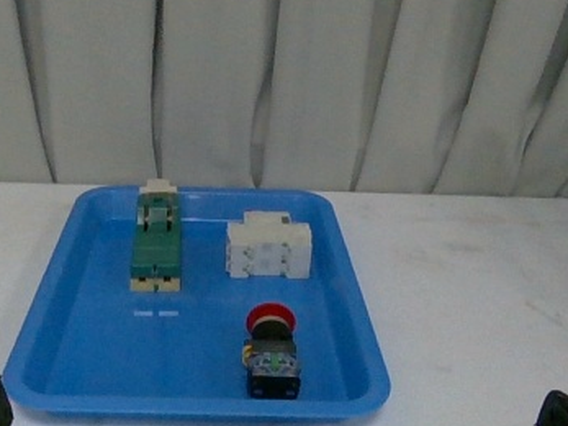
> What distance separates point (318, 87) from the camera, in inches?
27.3 in.
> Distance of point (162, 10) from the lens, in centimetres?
64.2 cm.
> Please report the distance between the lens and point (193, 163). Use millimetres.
732 mm.
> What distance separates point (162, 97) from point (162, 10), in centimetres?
8.9 cm.
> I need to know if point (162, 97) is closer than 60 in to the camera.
Yep.
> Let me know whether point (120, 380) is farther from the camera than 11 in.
Yep.
